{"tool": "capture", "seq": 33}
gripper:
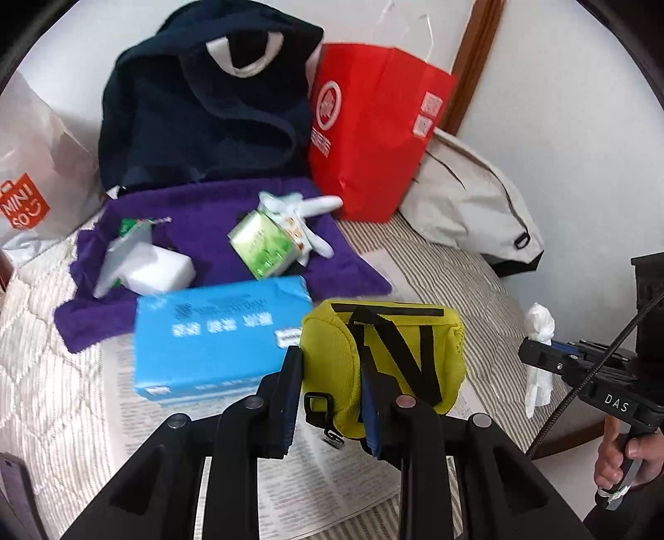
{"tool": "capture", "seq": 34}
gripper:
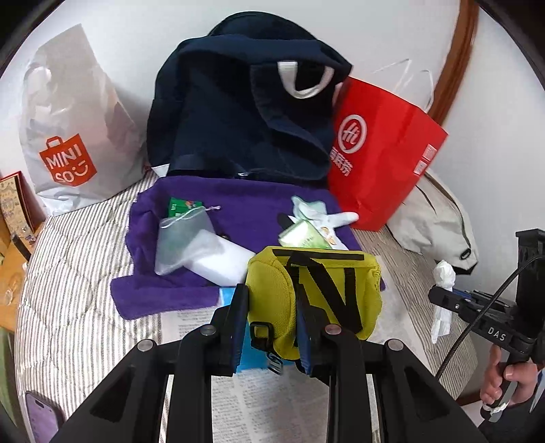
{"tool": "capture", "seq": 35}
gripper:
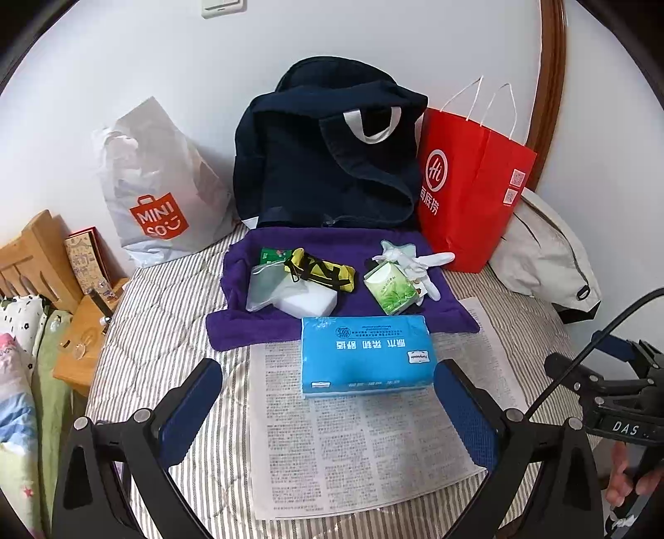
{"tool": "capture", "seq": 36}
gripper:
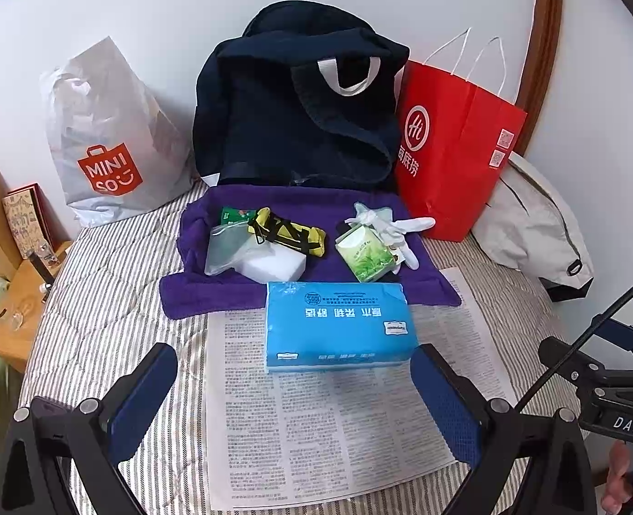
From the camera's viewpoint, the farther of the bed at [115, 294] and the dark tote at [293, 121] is the dark tote.
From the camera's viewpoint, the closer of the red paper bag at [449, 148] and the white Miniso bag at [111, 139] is the white Miniso bag.
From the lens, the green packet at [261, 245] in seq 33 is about 0.273 meters away.
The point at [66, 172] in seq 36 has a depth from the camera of 0.296 meters.
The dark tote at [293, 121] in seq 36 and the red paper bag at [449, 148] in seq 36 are 0.274 meters apart.
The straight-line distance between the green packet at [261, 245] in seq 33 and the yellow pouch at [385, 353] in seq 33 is 0.197 meters.
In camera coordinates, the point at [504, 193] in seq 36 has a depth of 0.441 meters.
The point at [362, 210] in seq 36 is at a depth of 0.472 meters.
